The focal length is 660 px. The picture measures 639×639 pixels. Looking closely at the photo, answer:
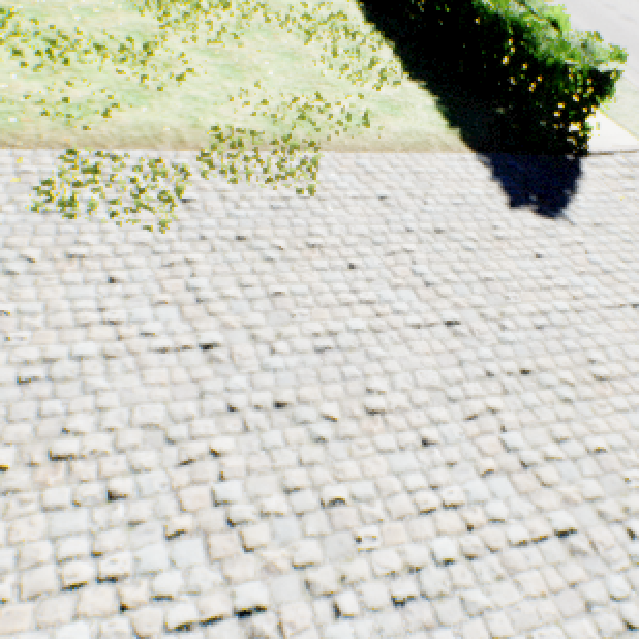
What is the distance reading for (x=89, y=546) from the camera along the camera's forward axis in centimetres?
498

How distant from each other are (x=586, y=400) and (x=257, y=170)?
5.16 meters

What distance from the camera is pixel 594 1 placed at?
19.3m

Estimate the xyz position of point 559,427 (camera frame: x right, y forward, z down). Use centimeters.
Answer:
(229, 610, 101)

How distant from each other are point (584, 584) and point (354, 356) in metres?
2.81

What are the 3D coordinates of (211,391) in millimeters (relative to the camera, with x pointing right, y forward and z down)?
(-886, 6077, 600)

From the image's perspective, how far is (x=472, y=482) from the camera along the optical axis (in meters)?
5.58

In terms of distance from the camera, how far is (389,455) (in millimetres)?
5717

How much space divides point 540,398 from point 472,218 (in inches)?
125

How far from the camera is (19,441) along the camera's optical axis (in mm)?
5565

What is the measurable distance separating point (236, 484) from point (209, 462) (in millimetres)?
303

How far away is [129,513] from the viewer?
5.18 meters

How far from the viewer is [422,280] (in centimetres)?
756

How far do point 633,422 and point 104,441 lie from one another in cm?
476

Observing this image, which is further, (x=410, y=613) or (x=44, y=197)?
(x=44, y=197)

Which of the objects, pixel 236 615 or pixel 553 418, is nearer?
pixel 236 615

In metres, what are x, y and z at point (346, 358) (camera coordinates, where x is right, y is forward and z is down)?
(0.30, 6.52, 0.36)

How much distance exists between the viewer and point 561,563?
16.7 feet

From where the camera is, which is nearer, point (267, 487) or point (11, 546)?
point (11, 546)

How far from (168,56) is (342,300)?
665 cm

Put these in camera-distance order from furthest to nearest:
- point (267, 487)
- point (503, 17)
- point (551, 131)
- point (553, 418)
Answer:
point (503, 17) > point (551, 131) > point (553, 418) > point (267, 487)

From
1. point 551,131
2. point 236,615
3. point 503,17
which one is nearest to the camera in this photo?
point 236,615

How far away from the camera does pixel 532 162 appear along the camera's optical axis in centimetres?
1016
